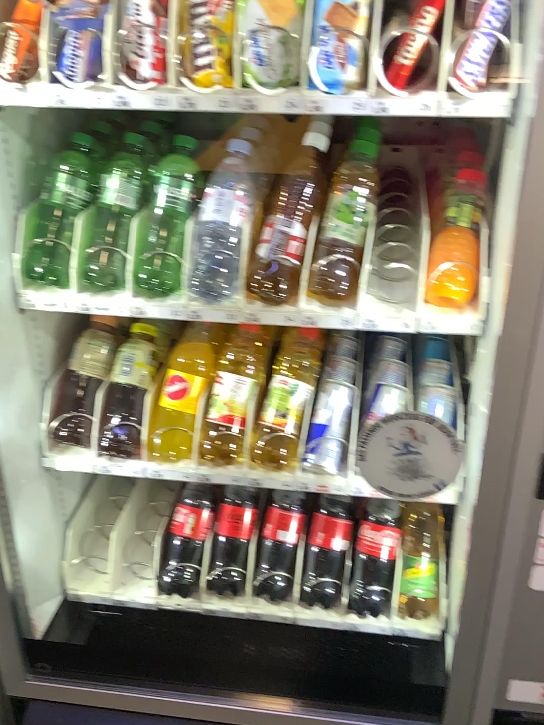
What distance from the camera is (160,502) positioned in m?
1.45

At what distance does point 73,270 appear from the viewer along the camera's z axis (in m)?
1.14

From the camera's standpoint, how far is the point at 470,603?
1003mm

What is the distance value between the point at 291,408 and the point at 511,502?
0.38m

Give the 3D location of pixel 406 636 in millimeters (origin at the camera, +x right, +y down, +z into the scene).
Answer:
(213, 433, 1258)

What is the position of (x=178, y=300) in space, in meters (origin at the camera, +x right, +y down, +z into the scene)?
(-0.13, -0.09, 1.12)

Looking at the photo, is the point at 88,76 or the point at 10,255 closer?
the point at 88,76

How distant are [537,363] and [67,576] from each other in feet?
2.87

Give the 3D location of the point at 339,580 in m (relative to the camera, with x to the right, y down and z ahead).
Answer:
(0.12, 0.38, 1.37)

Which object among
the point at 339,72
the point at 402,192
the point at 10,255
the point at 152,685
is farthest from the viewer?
the point at 402,192

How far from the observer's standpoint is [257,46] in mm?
937

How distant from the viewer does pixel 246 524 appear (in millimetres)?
1323

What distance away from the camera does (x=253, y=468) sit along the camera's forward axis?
1.22m

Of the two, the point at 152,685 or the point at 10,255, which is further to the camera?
the point at 152,685

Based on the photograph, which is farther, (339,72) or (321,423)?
(321,423)

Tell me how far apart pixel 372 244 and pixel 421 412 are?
0.35m

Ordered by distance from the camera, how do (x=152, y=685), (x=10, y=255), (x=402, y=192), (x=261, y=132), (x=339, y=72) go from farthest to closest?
(x=402, y=192), (x=261, y=132), (x=152, y=685), (x=10, y=255), (x=339, y=72)

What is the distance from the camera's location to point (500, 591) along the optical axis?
1.00m

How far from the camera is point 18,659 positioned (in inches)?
48.1

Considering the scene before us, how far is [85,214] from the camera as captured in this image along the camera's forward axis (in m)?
1.12

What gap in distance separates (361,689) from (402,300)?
562 millimetres

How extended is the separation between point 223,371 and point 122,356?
0.54 ft

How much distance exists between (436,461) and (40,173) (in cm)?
69
